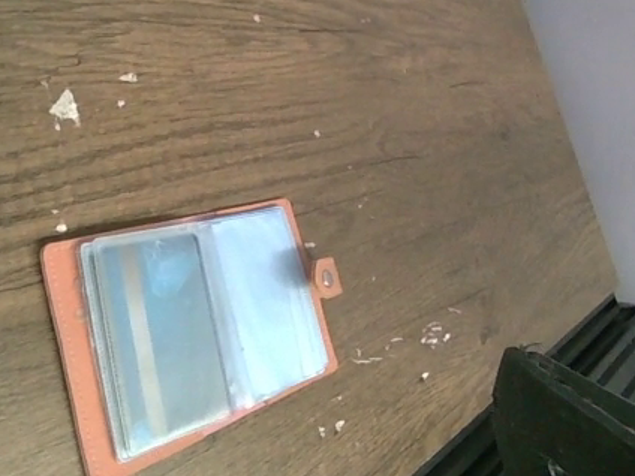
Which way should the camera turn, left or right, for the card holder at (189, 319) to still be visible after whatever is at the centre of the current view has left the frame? left
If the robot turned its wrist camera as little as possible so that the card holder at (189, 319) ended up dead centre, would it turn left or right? left
